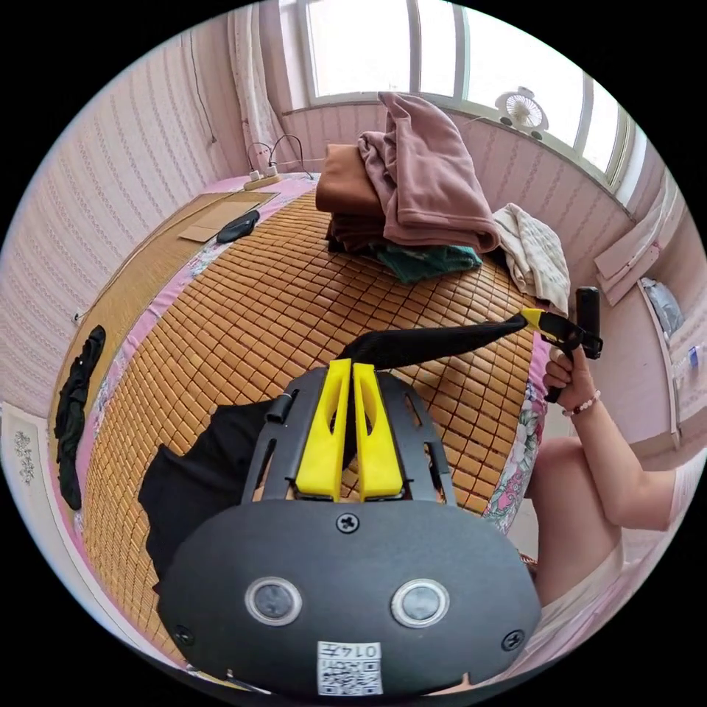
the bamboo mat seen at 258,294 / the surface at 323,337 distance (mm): 204
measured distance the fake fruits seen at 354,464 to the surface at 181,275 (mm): Not in this picture
